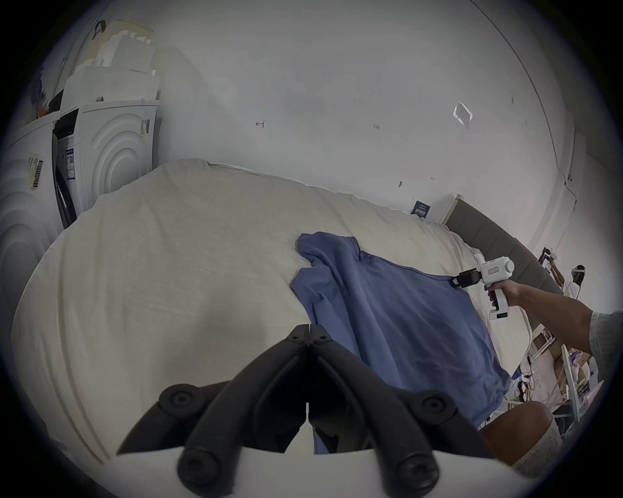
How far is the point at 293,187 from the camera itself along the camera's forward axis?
0.799 meters

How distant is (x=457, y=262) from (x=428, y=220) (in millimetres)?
794

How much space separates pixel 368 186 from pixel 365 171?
101mm

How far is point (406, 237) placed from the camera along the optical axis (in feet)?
2.398

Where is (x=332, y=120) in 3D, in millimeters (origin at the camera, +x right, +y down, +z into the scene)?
(112, -720, 857)

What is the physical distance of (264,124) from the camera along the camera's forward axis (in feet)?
2.698

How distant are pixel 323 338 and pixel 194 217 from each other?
435mm

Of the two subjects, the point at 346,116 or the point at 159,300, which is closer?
the point at 159,300

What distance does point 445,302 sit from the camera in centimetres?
42.1

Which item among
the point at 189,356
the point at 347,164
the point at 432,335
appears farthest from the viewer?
the point at 347,164

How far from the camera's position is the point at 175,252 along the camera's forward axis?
0.287 m

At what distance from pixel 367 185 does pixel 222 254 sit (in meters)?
1.052

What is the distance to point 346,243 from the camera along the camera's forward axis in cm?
42.4

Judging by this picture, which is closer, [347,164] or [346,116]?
[346,116]

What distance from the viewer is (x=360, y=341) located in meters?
0.265

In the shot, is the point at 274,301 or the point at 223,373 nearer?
the point at 223,373

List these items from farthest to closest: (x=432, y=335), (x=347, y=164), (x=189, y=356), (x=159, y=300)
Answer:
(x=347, y=164) > (x=432, y=335) > (x=159, y=300) > (x=189, y=356)

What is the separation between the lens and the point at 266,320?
0.833 ft

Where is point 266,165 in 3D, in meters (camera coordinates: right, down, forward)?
(-0.258, -0.480, 0.965)

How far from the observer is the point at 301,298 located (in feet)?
0.987

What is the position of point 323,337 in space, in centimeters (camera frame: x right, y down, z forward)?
(0.7, 4.9, 9.5)

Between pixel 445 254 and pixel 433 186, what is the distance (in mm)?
741

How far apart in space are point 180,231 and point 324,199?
0.601 m
